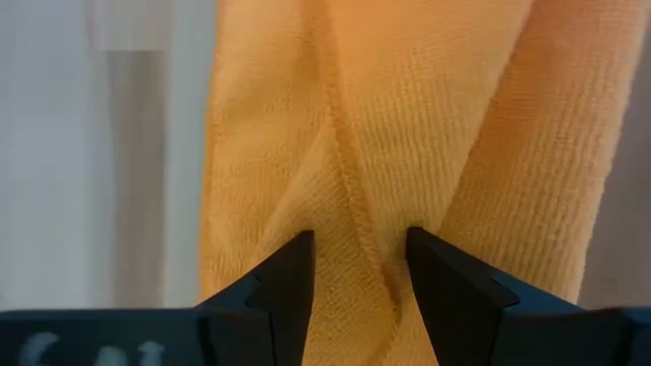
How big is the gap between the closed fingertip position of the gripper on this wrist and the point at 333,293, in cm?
1.9

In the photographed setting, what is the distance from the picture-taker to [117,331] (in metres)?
0.04

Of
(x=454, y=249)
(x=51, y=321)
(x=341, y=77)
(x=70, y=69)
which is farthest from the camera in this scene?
(x=70, y=69)

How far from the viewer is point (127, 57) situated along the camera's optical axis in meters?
0.14

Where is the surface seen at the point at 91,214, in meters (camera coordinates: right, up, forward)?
(-0.107, -0.012, 0.148)

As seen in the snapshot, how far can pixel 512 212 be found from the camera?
0.10 m

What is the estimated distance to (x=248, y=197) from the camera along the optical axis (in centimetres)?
12.3

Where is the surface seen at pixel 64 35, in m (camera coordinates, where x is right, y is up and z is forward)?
(-0.115, 0.066, 0.142)

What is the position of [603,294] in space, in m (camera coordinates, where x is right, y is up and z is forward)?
(0.086, -0.034, 0.102)

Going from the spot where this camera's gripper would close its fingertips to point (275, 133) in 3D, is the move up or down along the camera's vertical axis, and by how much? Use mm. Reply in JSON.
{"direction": "up", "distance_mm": 38}

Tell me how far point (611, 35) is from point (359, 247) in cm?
9.4

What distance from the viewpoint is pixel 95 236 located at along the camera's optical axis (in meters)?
0.15

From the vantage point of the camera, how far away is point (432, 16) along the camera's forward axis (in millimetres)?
102

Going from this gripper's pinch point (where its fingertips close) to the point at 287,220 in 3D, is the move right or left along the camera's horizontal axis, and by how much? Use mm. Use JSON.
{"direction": "left", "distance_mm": 25}

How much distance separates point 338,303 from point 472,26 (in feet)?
0.32

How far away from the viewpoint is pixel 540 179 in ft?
0.31

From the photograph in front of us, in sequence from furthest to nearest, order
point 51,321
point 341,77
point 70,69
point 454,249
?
point 70,69, point 341,77, point 454,249, point 51,321

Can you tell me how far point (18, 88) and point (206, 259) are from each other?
12.3 centimetres

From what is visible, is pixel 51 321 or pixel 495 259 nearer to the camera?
pixel 51 321

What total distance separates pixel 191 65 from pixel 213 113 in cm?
2.3

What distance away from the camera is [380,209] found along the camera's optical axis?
107 mm

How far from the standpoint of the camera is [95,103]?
0.14 meters

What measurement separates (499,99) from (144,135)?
13.5 centimetres

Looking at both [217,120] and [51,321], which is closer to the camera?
[51,321]

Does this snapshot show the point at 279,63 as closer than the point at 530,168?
No

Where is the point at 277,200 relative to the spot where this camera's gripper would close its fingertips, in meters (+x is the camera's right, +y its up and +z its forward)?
(-0.029, 0.014, 0.012)

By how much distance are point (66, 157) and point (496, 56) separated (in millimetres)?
179
